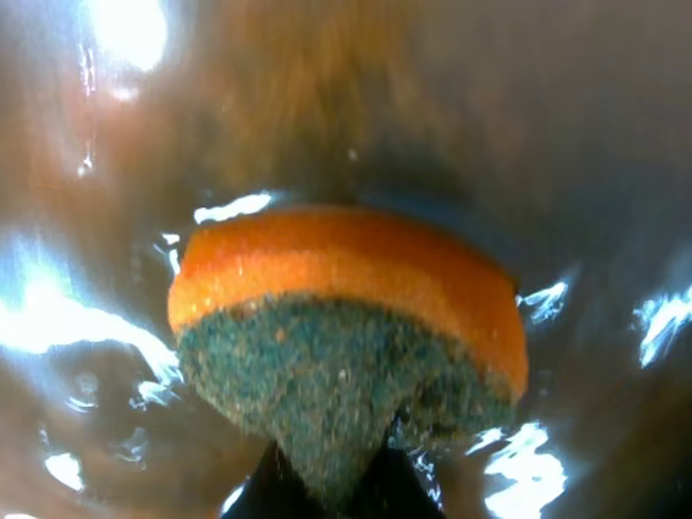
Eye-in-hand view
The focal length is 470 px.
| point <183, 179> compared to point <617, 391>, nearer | point <183, 179> |
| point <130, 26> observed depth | 0.07 metres |
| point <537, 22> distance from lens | 0.07 metres |
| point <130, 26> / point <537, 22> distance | 0.06 metres |
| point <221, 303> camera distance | 0.07 metres |
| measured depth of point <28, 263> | 0.08 metres |
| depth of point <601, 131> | 0.08 metres |
